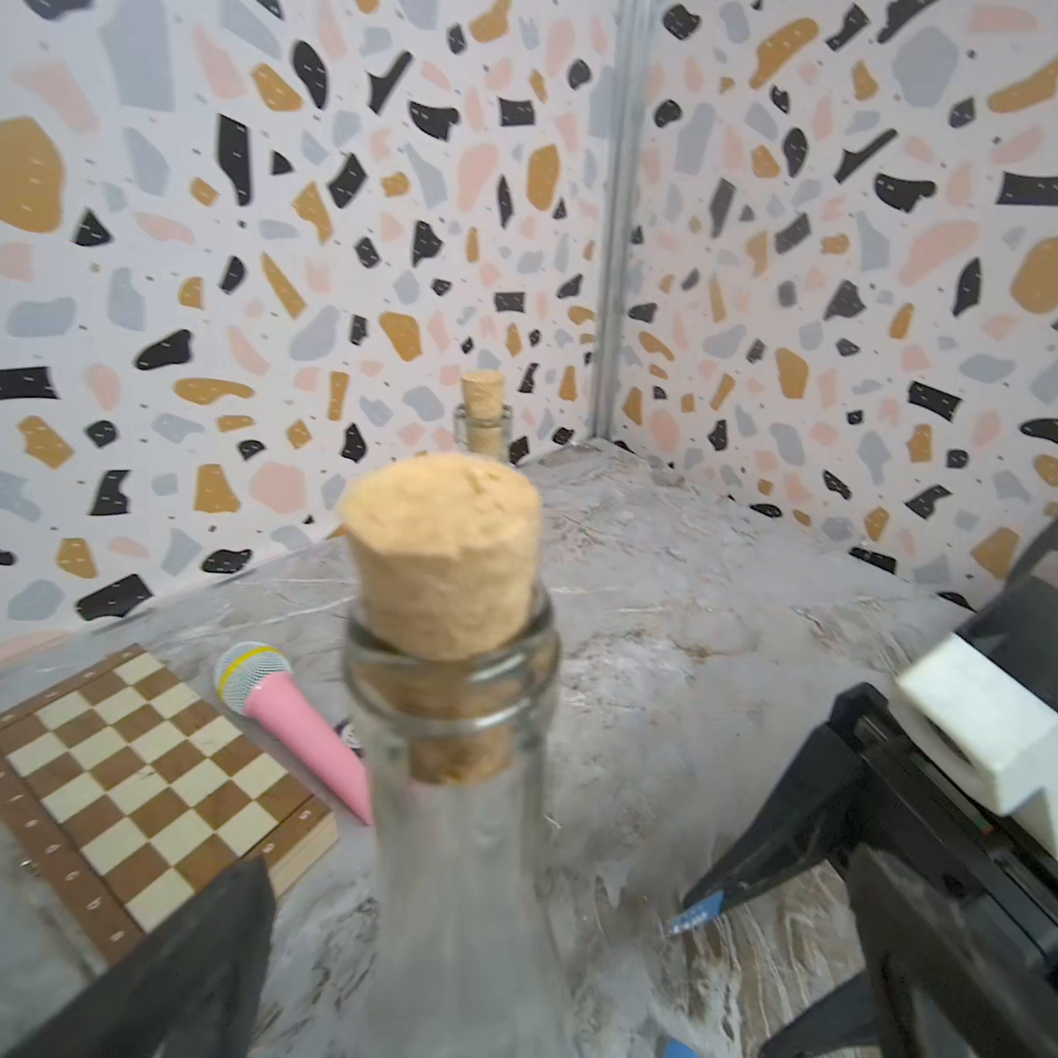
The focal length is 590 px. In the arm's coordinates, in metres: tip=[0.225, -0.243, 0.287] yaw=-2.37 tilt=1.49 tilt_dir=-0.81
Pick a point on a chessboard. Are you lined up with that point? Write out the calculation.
Chessboard: pixel (134, 791)
Spot straight below the gripper: below the image
Offset right in the image ≈ -0.253 m
Offset up in the image ≈ 0.190 m
Image right, in the arm's axes = (cos(yaw), sin(yaw)) = (cos(-2.37), sin(-2.37)) = (-0.717, -0.697)
Image up, in the arm's axes = (-sin(yaw), cos(yaw)) = (0.697, -0.717)
Move = offset right × image right + offset up × image up = -0.253 × (-0.717, -0.697) + 0.190 × (0.697, -0.717) = (0.314, 0.040) m
New position = tip + move = (0.225, -0.243) + (0.314, 0.040) = (0.539, -0.203) m
Length of the move = √(0.314² + 0.040²) = 0.317 m
Lined up (within 0.02 m)? 0.317 ≥ 0.02, so no
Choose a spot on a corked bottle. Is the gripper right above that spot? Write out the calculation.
Corked bottle: pixel (480, 413)
Spot straight below the gripper: below the image
Offset right in the image ≈ -0.038 m
Offset up in the image ≈ 0.227 m
Image right, in the arm's axes = (cos(yaw), sin(yaw)) = (cos(-2.37), sin(-2.37)) = (-0.717, -0.697)
Image up, in the arm's axes = (-sin(yaw), cos(yaw)) = (0.697, -0.717)
Move = offset right × image right + offset up × image up = -0.038 × (-0.717, -0.697) + 0.227 × (0.697, -0.717) = (0.185, -0.136) m
New position = tip + move = (0.225, -0.243) + (0.185, -0.136) = (0.410, -0.379) m
Length of the move = √(0.185² + (-0.136)²) = 0.230 m
Lined up (within 0.02 m)? 0.230 ≥ 0.02, so no
